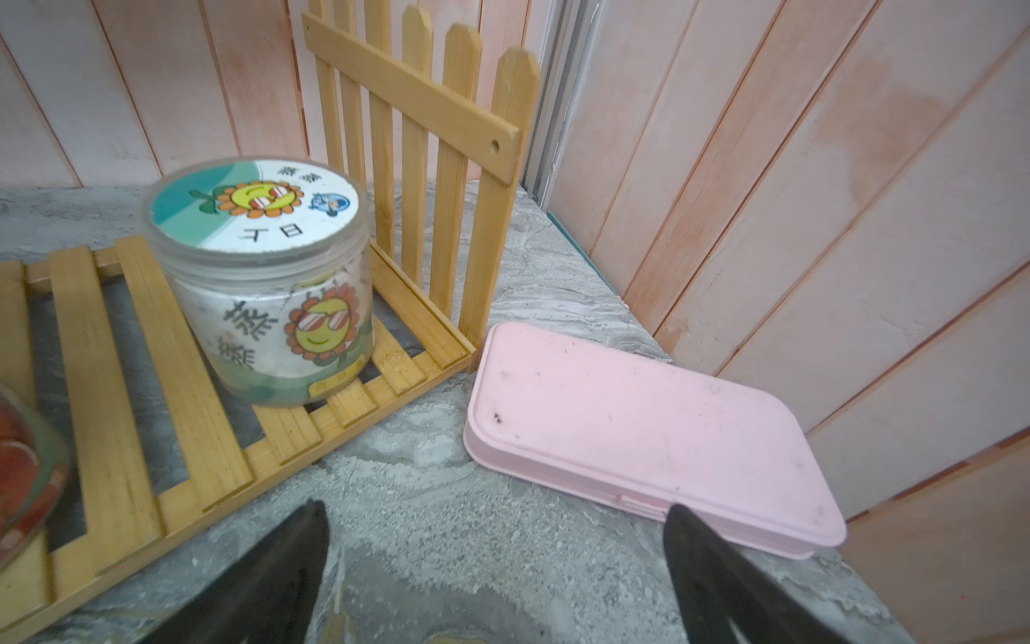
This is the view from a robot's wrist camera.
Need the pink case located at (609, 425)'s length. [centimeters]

20.3 cm

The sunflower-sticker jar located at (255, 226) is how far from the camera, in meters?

0.140 m

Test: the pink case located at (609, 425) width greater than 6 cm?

yep

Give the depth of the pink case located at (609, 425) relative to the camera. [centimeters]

20.1 cm

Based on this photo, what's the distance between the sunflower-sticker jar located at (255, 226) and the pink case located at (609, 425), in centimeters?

19.1 cm

